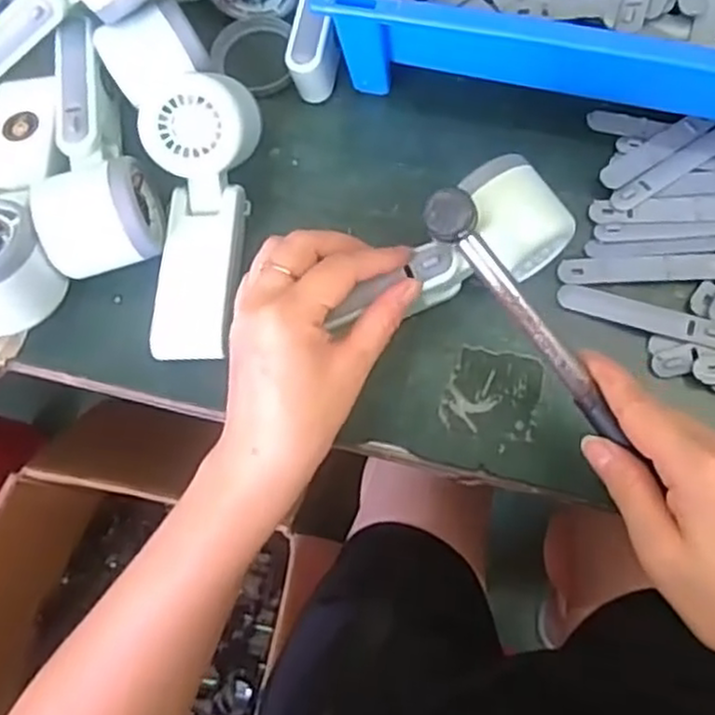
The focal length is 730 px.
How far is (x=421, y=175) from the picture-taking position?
1.437 feet

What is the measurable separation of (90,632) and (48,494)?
0.57 meters

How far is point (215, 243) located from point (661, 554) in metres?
0.28

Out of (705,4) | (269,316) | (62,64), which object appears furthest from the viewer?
(62,64)

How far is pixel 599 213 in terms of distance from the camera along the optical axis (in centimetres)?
41.0

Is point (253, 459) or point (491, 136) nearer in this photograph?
point (253, 459)

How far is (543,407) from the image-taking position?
0.39m

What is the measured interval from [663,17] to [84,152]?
0.34m

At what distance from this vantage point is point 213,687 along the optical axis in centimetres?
94.0

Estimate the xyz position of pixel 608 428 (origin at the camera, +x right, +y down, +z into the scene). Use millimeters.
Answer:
(114, 31, 326)

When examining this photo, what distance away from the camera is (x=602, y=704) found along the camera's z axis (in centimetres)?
50.0

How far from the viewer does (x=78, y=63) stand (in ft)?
1.42

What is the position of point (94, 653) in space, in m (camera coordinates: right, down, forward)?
(-0.113, 0.125, 0.357)

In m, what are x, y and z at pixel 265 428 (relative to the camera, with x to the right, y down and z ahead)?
(-0.040, 0.029, 0.339)

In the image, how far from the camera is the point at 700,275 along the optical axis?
392 millimetres

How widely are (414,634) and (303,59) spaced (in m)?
0.37

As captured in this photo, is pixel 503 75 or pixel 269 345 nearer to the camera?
pixel 269 345

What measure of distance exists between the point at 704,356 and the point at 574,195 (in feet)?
0.39

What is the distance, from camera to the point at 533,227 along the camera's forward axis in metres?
0.37

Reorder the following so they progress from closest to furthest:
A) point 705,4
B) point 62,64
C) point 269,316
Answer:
1. point 269,316
2. point 705,4
3. point 62,64

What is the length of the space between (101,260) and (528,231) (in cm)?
24.5

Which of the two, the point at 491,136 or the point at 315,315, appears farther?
the point at 491,136

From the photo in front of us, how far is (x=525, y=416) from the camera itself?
393 millimetres
